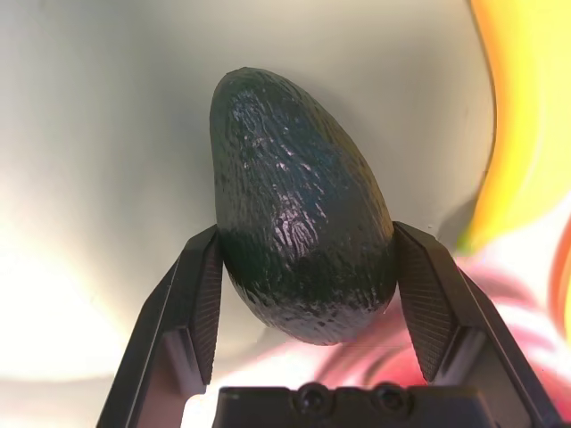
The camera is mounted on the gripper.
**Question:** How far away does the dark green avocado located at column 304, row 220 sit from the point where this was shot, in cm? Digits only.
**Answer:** 10.6

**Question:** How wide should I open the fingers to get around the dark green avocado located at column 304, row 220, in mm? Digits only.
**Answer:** 58

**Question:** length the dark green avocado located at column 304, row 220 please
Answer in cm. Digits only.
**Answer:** 9.0

